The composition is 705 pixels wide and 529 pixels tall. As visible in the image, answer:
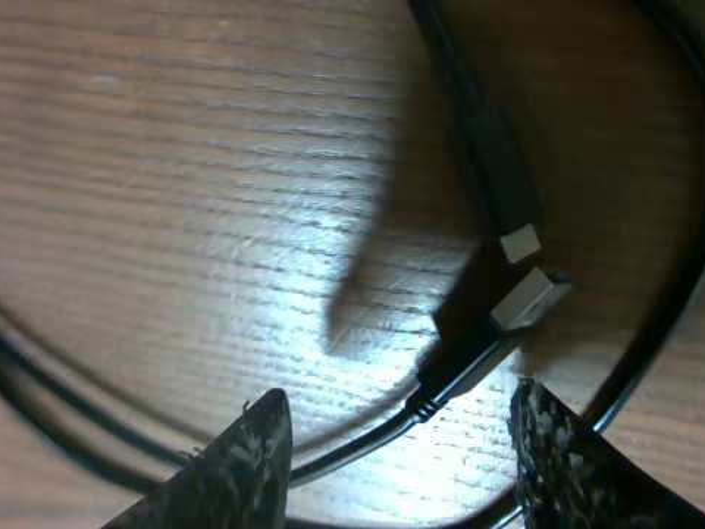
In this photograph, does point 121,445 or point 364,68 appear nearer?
point 364,68

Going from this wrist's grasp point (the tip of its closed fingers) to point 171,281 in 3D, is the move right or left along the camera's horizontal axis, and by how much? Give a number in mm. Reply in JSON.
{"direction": "left", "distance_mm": 50}

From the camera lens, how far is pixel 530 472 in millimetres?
66

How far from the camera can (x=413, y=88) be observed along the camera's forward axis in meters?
0.086

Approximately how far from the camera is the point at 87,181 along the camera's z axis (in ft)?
0.364

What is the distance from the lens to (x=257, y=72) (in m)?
0.092

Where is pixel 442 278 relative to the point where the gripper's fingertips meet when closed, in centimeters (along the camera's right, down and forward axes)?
(1.1, -3.2, 0.4)

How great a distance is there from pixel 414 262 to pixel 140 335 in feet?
0.242

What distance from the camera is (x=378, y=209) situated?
0.096 m

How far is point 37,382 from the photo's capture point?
0.463 feet

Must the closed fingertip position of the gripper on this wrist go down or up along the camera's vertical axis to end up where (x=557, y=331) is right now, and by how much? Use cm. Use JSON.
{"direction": "up", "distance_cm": 2.0}

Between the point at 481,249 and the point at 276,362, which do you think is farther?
the point at 276,362

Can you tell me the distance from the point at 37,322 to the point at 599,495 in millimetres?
137

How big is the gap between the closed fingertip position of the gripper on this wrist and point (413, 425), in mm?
21

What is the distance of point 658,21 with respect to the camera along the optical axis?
0.236 ft

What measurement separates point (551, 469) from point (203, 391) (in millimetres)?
91

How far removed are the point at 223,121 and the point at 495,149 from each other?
5.4 cm

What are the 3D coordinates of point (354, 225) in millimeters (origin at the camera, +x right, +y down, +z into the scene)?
(1, -8, 99)

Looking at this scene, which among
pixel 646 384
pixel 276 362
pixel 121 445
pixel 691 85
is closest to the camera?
pixel 691 85

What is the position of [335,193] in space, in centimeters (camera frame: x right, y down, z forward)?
(-0.3, -1.4, 9.7)

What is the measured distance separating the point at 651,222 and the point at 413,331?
2.05 inches

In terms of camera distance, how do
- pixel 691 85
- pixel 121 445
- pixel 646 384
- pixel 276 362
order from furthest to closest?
pixel 121 445, pixel 276 362, pixel 646 384, pixel 691 85

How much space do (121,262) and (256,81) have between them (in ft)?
0.183

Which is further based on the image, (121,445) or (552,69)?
(121,445)

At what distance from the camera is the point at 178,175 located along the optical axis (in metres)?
0.105

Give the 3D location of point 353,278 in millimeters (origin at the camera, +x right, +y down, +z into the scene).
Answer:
(0, 3, 104)

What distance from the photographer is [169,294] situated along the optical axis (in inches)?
4.63
